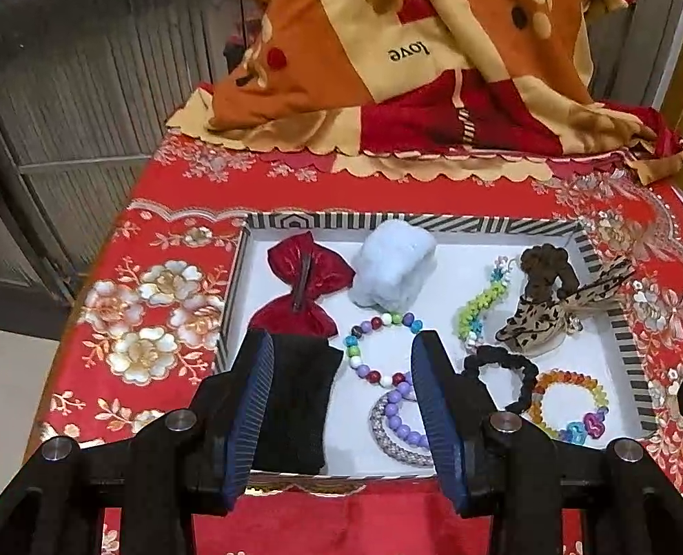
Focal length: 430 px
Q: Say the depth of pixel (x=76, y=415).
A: About 27.9 centimeters.
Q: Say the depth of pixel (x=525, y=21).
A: About 49.1 centimeters.
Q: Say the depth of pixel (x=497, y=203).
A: About 45.0 centimeters.
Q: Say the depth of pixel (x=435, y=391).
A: About 9.8 centimeters.
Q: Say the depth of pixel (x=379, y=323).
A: About 34.1 centimeters.
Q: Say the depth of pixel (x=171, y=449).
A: About 7.2 centimeters.
